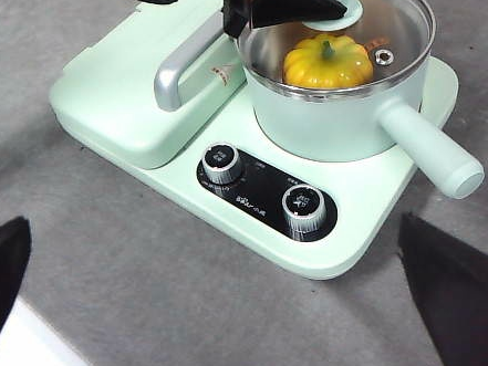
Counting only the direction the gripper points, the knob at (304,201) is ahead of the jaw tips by 238 millimetres.
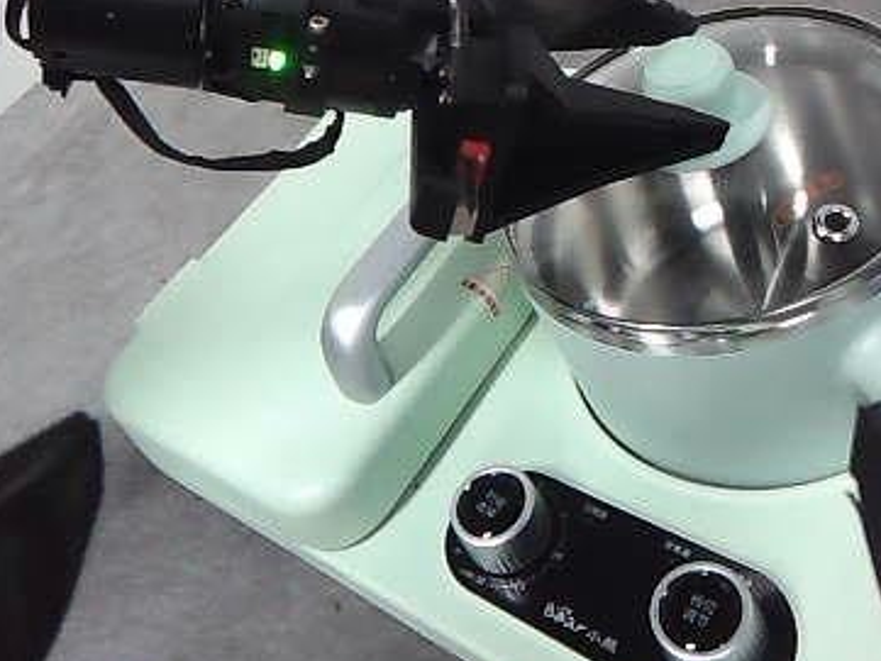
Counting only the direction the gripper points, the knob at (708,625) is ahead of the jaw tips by 164 millimetres.
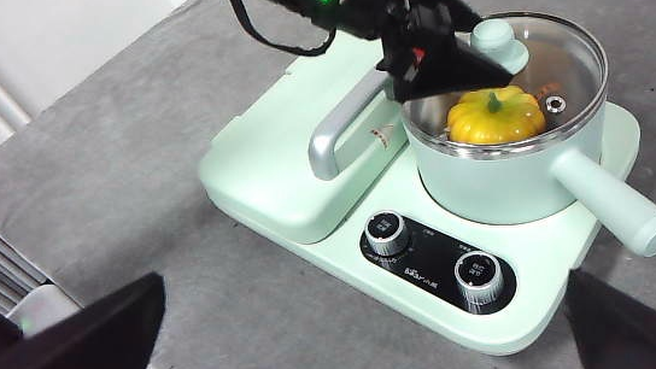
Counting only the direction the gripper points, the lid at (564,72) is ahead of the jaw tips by 316 millimetres.
